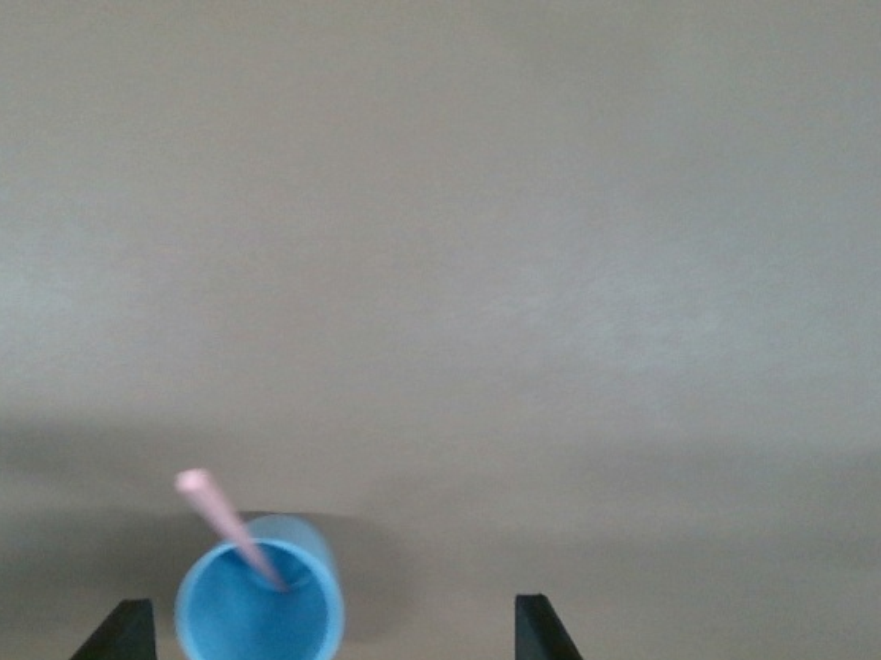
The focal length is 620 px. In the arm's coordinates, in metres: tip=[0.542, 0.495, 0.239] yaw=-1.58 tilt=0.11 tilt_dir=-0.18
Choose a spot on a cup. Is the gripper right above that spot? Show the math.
Cup: pixel (260, 621)
Spot straight below the gripper: (353, 471)
Offset right in the image ≈ -0.057 m
Offset up in the image ≈ -0.087 m
Image right, in the arm's axes = (cos(yaw), sin(yaw)) = (cos(-1.58), sin(-1.58)) = (-0.009, -1.000)
Image up, in the arm's axes = (-sin(yaw), cos(yaw)) = (1.000, -0.009)
Move = offset right * image right + offset up * image up = -0.057 * (-0.009, -1.000) + (-0.087) * (1.000, -0.009) = (-0.086, 0.058) m
New position = tip + move = (0.542, 0.495) + (-0.086, 0.058) = (0.456, 0.553) m
Length of the move = sqrt((-0.086)^2 + 0.058^2) = 0.104 m
Lined up (within 0.02 m)? 0.104 >= 0.02, so no
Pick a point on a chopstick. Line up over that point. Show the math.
Chopstick: pixel (221, 515)
Spot straight below the gripper: (353, 471)
Offset right in the image ≈ -0.058 m
Offset up in the image ≈ 0.000 m
Image right, in the arm's axes = (cos(yaw), sin(yaw)) = (cos(-1.58), sin(-1.58)) = (-0.009, -1.000)
Image up, in the arm's axes = (-sin(yaw), cos(yaw)) = (1.000, -0.009)
Move = offset right * image right + offset up * image up = -0.058 * (-0.009, -1.000) + 0.000 * (1.000, -0.009) = (0.001, 0.058) m
New position = tip + move = (0.542, 0.495) + (0.001, 0.058) = (0.543, 0.553) m
Length of the move = sqrt(0.001^2 + 0.058^2) = 0.058 m
Lined up before moving (within 0.02 m)? 0.058 >= 0.02, so no
